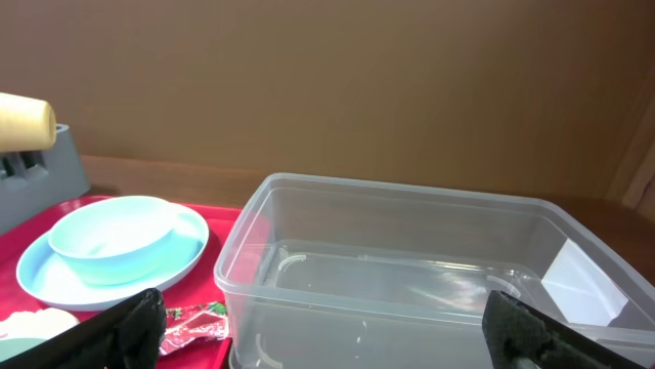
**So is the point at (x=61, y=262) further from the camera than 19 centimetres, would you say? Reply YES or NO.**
YES

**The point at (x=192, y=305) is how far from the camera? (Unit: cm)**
29.5 centimetres

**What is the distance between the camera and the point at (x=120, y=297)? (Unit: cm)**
30.5 centimetres

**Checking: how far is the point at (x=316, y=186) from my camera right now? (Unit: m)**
0.358 metres

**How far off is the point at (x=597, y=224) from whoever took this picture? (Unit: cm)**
53.3 centimetres

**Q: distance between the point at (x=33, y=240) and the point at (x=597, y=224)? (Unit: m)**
0.803 metres

